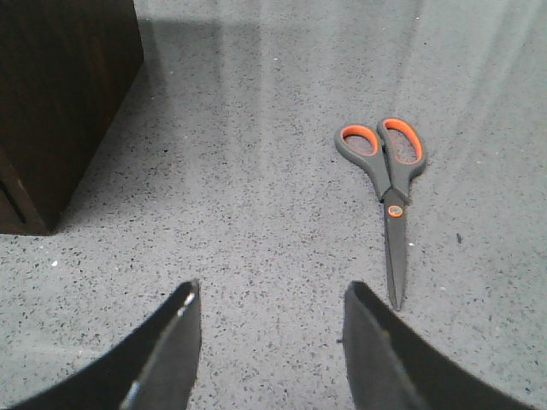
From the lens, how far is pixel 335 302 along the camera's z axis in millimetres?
274

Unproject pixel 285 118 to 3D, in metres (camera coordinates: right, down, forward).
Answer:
(0.009, -0.076, 0.410)

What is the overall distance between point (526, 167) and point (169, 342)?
14.88 inches

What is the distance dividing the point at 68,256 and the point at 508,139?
0.39 m

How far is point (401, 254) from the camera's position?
294 millimetres

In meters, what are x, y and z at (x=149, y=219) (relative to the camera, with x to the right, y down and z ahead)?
(-0.096, 0.017, 0.317)

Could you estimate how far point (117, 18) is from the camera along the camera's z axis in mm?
386

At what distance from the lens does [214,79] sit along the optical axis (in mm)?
452

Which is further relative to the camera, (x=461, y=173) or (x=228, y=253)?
(x=461, y=173)

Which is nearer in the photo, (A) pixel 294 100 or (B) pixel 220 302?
(B) pixel 220 302

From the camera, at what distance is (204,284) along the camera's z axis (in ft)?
0.92

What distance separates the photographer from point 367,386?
0.306 ft

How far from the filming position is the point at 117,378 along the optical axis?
0.07m

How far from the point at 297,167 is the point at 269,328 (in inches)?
5.85

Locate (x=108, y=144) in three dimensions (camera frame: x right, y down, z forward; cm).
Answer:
(-14.9, -4.5, 37.2)

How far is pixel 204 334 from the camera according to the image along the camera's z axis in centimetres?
25.7

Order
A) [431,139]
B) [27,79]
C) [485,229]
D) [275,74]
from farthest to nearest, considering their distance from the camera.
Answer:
[275,74], [431,139], [485,229], [27,79]

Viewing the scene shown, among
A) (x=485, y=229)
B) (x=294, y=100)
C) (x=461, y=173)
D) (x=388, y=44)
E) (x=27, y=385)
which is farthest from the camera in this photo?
(x=388, y=44)

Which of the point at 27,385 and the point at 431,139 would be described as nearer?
the point at 27,385

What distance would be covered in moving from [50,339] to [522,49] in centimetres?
57.9

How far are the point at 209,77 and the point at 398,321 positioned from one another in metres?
0.41

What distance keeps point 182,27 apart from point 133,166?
258 mm

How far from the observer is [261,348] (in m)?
0.25
